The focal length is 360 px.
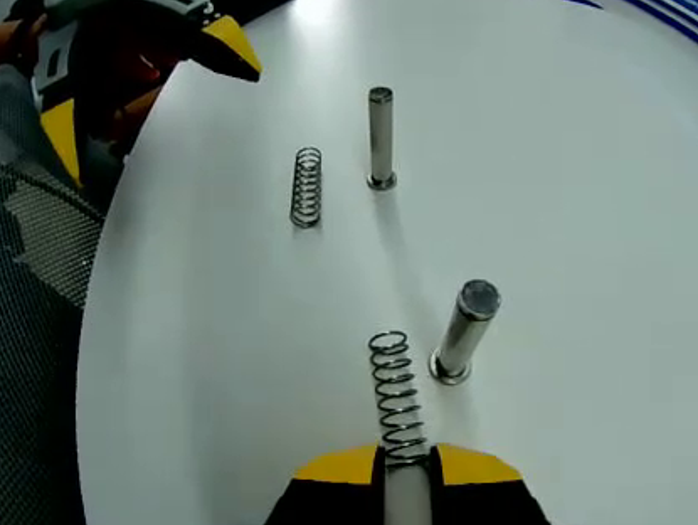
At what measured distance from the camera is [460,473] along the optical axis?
8.2cm

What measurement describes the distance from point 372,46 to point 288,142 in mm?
189

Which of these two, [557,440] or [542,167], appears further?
[542,167]

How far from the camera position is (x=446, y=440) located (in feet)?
0.383

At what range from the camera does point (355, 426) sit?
12.4 cm

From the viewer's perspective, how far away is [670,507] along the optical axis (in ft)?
0.250

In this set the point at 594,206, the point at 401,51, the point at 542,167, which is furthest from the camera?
the point at 401,51

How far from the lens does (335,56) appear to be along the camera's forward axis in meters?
0.317

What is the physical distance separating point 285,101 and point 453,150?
14.5cm

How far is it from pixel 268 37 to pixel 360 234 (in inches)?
14.49

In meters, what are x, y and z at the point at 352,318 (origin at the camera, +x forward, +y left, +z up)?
(0.151, -0.001, -0.024)

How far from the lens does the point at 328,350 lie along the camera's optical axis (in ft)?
0.472

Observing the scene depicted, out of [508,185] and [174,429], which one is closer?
[174,429]

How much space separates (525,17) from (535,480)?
2.021ft

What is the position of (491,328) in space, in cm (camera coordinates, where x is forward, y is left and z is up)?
(14.1, -6.1, -2.8)

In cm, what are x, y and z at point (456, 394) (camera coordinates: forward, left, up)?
(12.7, -4.1, -5.2)

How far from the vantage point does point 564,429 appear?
111mm

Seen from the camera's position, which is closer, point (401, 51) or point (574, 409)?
point (574, 409)

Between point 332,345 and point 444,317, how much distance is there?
0.049 m

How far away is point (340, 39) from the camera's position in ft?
1.147

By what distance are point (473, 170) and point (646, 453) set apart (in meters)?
0.181

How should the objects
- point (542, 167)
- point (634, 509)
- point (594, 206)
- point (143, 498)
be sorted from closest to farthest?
point (634, 509)
point (143, 498)
point (594, 206)
point (542, 167)

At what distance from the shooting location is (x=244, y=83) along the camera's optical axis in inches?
11.90
